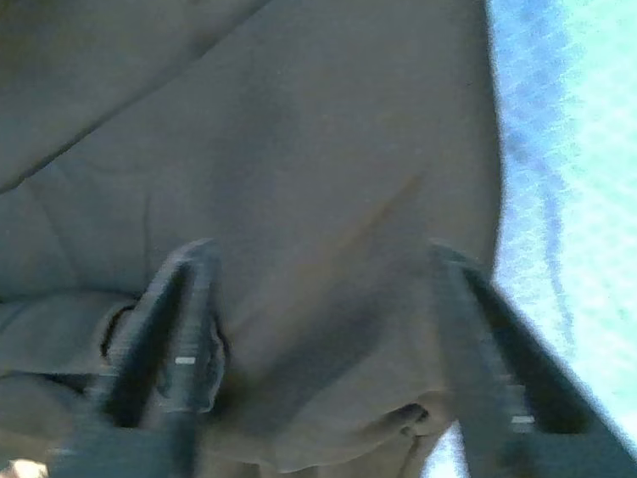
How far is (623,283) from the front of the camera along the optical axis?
0.23m

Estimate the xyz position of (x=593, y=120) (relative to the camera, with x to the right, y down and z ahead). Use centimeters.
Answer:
(10.6, -4.6, 21.9)

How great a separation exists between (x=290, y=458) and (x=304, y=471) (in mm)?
43

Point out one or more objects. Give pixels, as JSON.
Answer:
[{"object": "garment", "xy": [242, 121]}]

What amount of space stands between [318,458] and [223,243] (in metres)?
0.12

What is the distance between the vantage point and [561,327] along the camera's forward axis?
24.7 centimetres

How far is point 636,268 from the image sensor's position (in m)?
0.23

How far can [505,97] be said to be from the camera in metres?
0.23

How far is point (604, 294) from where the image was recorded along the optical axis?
238 mm

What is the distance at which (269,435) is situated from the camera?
276 mm

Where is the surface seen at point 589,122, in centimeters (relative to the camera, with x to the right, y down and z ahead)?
(10.5, -4.5, 22.0)

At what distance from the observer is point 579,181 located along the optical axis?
9.00 inches

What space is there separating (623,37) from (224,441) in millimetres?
256

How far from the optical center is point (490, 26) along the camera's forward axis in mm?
205
